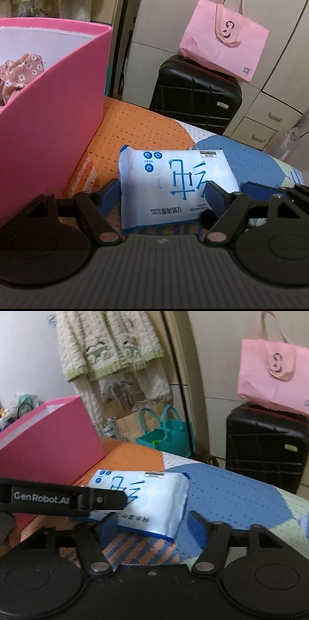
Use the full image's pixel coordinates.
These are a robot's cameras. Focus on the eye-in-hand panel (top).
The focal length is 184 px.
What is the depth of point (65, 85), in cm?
9.0
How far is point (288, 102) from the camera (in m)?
0.81
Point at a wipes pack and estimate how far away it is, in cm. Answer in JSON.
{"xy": [177, 186], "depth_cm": 15.5}
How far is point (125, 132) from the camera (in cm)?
20.0
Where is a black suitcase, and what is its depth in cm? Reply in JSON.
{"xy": [196, 97], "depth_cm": 68.0}
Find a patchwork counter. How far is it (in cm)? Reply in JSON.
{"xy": [142, 126], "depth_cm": 21.3}
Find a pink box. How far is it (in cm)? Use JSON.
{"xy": [36, 142], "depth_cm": 7.7}
